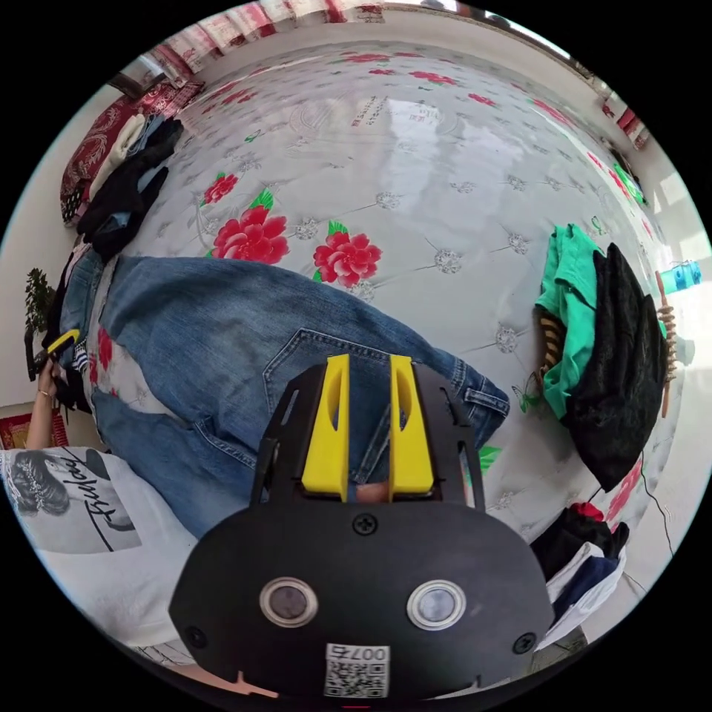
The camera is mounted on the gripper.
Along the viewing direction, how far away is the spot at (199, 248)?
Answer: 0.26 meters
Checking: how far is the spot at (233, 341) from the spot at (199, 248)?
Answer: 0.20 meters
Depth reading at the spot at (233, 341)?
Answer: 0.23 meters
